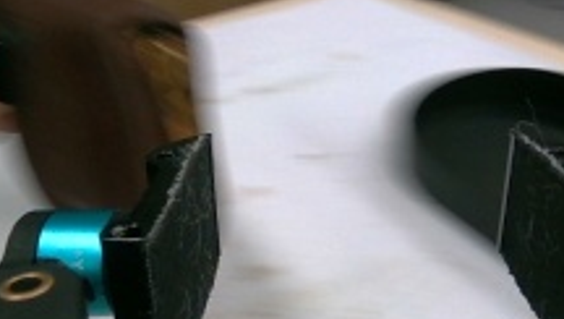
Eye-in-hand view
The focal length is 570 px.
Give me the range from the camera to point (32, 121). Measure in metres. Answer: 0.183 m
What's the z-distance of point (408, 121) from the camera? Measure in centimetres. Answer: 36.9 cm
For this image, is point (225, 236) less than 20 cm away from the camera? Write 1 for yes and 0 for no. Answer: 0
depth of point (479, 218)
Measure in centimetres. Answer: 28.9 cm
